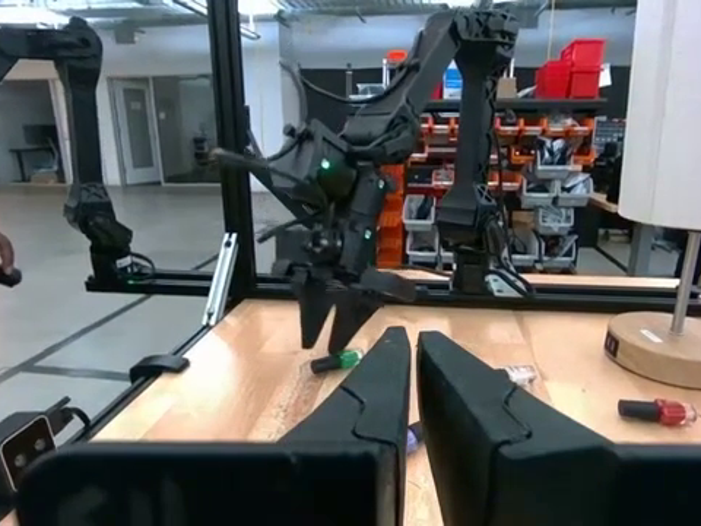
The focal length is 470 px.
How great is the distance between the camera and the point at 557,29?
408.6cm

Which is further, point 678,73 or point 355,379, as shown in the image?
point 678,73

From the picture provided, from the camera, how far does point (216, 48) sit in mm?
658

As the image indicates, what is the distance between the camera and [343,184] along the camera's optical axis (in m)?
0.481

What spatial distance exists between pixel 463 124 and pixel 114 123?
5166mm

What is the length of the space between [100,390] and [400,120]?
80.36 inches

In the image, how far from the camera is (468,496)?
2.65 inches

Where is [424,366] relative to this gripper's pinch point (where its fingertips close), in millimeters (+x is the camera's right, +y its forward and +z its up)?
(0, -20, -1)

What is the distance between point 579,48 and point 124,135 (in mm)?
4464

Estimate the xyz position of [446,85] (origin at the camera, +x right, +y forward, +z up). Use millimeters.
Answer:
(436, 2133, 806)

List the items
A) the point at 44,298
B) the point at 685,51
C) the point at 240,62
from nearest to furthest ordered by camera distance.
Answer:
the point at 685,51 → the point at 240,62 → the point at 44,298

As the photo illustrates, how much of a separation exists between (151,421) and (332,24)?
16.087ft

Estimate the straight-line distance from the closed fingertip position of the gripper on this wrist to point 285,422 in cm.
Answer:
35.9

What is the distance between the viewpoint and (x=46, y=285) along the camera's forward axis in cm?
345.7

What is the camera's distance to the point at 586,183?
2.106 meters

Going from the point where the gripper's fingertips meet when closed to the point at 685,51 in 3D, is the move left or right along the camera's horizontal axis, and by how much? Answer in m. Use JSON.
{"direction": "right", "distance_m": 0.290}

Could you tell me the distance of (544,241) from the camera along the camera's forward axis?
7.267 feet

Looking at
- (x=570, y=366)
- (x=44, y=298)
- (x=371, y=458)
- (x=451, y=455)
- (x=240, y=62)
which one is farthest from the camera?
(x=44, y=298)

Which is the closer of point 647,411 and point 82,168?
point 647,411

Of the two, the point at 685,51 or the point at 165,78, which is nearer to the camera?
the point at 685,51

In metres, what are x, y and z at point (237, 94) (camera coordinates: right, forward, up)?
(-0.161, 0.674, 0.240)

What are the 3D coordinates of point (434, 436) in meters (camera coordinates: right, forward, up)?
(0.015, 0.085, -0.031)

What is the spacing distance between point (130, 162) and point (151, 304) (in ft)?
8.289

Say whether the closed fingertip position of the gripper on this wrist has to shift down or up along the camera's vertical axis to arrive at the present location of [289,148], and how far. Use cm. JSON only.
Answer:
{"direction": "up", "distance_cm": 13.3}

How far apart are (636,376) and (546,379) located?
0.329 feet

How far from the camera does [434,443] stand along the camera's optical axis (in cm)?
8.5

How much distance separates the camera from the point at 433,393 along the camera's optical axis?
3.33 inches
